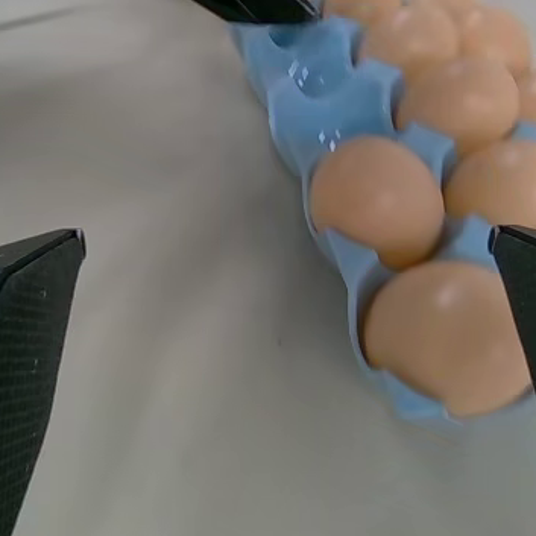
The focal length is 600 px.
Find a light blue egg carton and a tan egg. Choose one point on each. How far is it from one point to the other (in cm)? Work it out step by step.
Light blue egg carton: at (324, 100), depth ≈ 24.7 cm
Tan egg: at (439, 328), depth ≈ 15.4 cm
Difference across the image ≈ 7.6 cm
Depth difference = 24.7 - 15.4 = 9.3 cm
Total distance = √(difference across the image² + depth difference²) = √(7.6² + 9.3²) = 12.0 cm
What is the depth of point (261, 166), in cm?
24.6
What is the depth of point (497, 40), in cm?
27.6
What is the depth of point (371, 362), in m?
0.164
